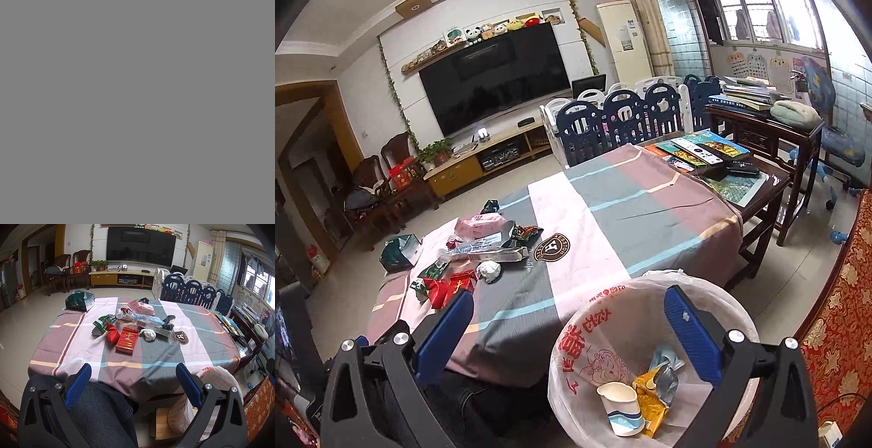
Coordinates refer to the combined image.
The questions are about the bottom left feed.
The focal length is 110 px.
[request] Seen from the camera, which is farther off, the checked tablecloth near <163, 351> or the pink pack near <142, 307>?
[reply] the pink pack
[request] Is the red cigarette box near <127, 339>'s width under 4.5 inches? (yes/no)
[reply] yes
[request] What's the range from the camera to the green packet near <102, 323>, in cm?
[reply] approximately 37.0 centimeters
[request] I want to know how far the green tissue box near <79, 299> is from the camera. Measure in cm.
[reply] approximately 47.5 centimeters
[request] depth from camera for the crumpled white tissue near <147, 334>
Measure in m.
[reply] approximately 0.369 meters
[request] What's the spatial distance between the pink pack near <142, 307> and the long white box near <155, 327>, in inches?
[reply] approximately 5.1 inches
